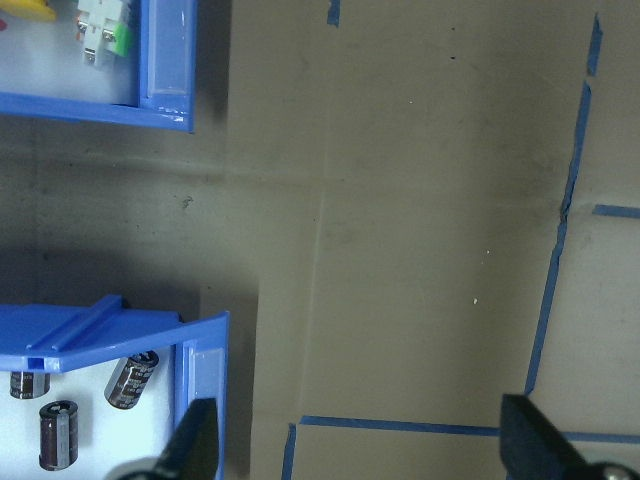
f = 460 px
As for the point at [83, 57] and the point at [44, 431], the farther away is the point at [44, 431].
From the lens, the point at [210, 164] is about 0.41m away.
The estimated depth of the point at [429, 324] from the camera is 0.45m.
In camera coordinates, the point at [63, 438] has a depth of 0.40m.
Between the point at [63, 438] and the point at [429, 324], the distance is 0.35m.
